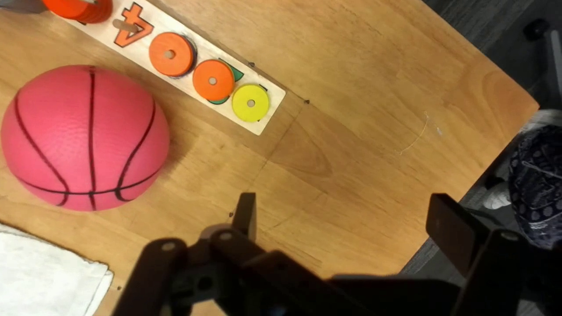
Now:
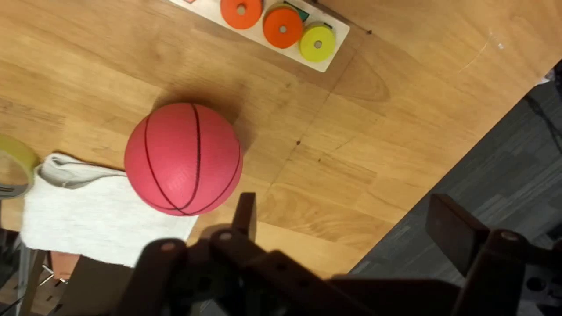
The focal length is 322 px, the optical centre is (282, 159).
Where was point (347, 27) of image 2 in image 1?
[283, 92]
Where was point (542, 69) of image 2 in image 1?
[485, 160]
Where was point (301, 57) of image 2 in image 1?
[234, 115]
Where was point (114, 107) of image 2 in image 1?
hidden
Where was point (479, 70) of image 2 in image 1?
[421, 153]
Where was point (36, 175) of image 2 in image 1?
out of view
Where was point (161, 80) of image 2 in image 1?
hidden
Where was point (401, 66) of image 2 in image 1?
[341, 140]
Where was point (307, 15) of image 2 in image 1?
[242, 74]
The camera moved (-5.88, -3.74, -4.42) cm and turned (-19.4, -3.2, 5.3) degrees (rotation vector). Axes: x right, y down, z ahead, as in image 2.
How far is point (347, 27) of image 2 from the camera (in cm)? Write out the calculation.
In image 1: (283, 92)
Lens distortion: small
Corrected for the turn = (283, 92) rotated by (19.4, 3.2, -5.3) degrees = (290, -36)
Disparity in y = -36 − 27 = -63 px
Pixels from centre = -36 − 159 = -195 px
Depth = (focal length × move down − pixels from centre × move ahead) ÷ disparity = (322 × (-3.74) − (-195) × (-4.42)) ÷ (-63) = (-1204.28 − 861.9) ÷ (-63) = -2066.18 ÷ (-63) = 32.8 cm
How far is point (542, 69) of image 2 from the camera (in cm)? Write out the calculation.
In image 1: (485, 160)
Lens distortion: small
Corrected for the turn = (485, 160) rotated by (19.4, 3.2, -5.3) degrees = (521, 22)
Disparity in y = 22 − 69 = -47 px
Pixels from centre = 22 − 159 = -137 px
Depth = (focal length × move down − pixels from centre × move ahead) ÷ disparity = (322 × (-3.74) − (-137) × (-4.42)) ÷ (-47) = (-1204.28 − 605.54) ÷ (-47) = -1809.82 ÷ (-47) = 38.5 cm
